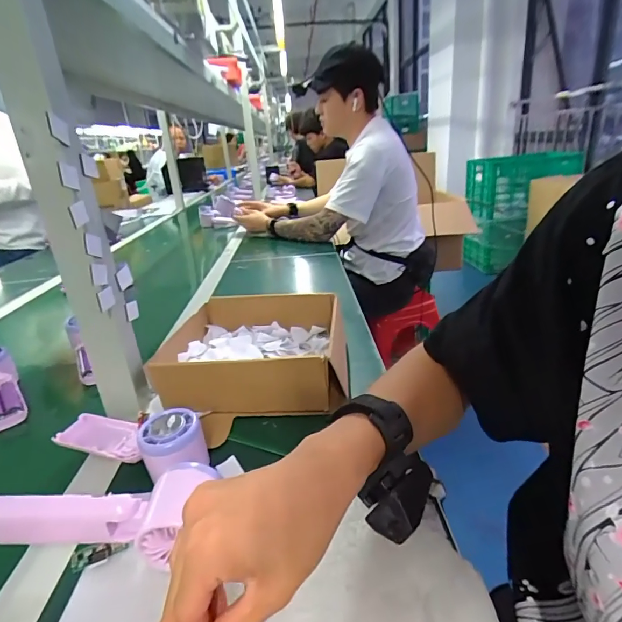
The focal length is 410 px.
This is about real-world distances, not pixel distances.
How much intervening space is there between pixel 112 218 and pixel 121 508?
0.287m

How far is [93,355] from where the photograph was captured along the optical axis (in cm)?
43.5

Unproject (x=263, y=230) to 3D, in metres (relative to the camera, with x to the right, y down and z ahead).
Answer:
(-0.159, -0.274, 1.393)

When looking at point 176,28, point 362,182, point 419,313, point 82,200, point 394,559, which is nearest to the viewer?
point 394,559

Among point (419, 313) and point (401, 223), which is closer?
point (401, 223)

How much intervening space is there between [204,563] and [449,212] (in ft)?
5.551

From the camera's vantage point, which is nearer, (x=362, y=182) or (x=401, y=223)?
(x=362, y=182)

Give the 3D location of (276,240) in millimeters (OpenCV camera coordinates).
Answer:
(-114, -230, 1350)

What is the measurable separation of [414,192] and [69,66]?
41.95 inches

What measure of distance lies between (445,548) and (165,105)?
2069 mm

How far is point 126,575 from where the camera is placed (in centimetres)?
29.4

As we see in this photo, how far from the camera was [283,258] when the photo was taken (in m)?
1.099

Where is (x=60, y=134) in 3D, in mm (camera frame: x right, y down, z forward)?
(-223, -157, 366)

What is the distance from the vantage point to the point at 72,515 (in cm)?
29.5

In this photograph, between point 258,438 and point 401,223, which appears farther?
point 401,223

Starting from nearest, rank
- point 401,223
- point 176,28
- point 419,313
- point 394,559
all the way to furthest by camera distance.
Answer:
point 394,559 → point 176,28 → point 401,223 → point 419,313

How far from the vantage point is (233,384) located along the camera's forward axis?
1.503ft

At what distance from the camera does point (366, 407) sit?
0.977ft

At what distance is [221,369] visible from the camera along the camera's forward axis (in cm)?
45.1

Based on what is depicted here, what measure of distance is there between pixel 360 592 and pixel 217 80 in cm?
167.6

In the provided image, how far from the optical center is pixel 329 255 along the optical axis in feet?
3.617

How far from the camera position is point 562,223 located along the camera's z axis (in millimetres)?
250

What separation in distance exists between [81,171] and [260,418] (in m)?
0.313
